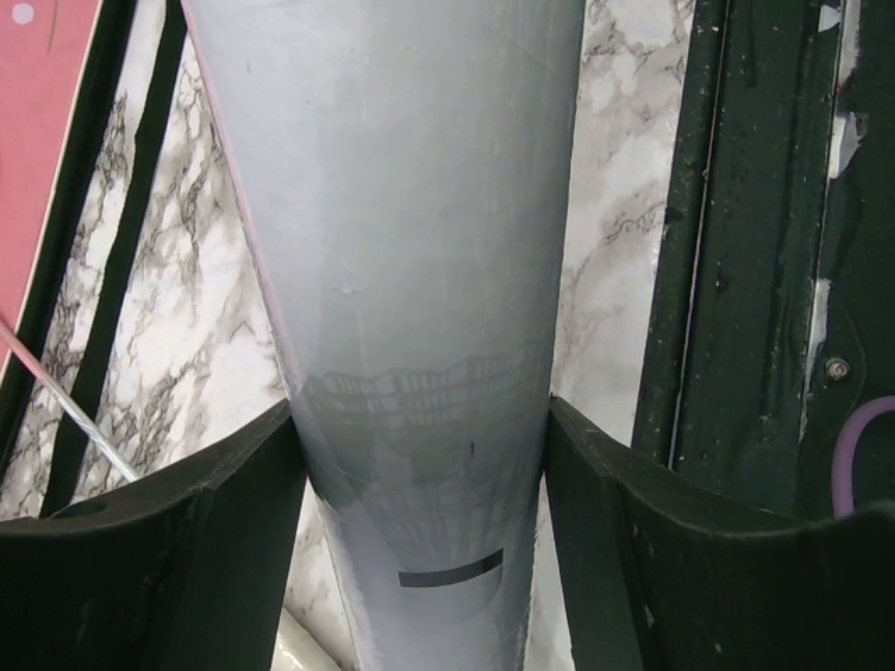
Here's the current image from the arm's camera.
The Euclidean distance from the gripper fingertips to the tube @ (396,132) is 84 mm.
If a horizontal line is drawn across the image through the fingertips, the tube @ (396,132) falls above it.
